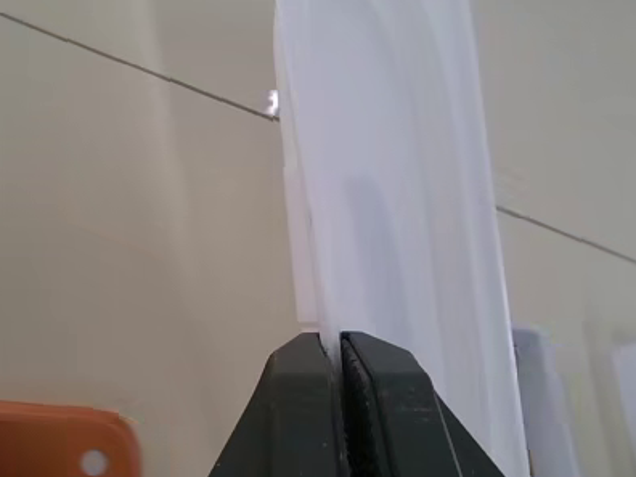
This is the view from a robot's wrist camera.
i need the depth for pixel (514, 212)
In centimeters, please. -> 32.7 centimeters from the camera.
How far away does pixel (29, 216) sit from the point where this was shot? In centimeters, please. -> Pixel (29, 216) sits about 16.8 centimeters away.
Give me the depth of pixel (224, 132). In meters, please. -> I'd estimate 0.226 meters.
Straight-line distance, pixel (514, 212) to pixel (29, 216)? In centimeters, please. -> It's about 23.7 centimeters.
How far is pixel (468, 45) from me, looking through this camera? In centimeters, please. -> I'd say 17.6 centimeters.
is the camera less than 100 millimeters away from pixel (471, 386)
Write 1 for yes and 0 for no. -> 0
